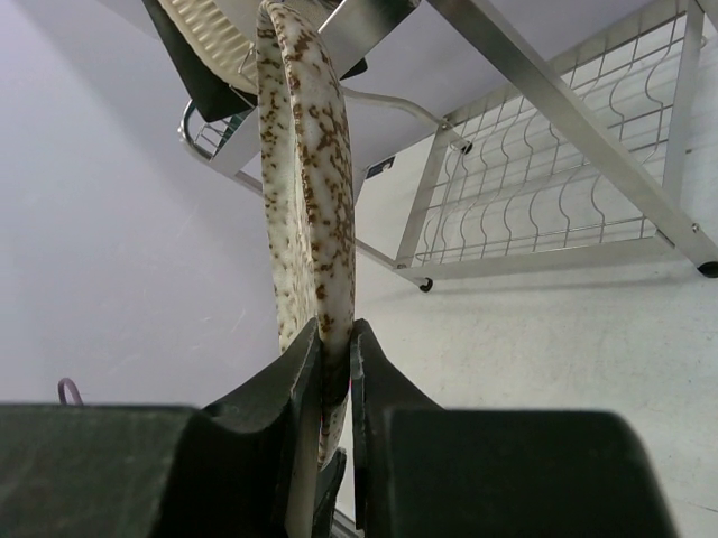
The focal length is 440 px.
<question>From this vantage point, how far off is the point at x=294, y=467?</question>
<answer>3.1 inches or so.</answer>
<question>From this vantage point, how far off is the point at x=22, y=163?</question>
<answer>30.0 inches or so.</answer>
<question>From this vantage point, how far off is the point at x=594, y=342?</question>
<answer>17.1 inches or so.</answer>
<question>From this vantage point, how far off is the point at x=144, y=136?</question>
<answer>34.4 inches or so.</answer>
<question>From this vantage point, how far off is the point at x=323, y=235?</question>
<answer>4.5 inches or so.</answer>
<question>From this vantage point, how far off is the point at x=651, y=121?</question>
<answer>19.1 inches or so.</answer>
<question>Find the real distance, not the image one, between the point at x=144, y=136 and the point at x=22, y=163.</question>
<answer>The distance is about 8.3 inches.</answer>
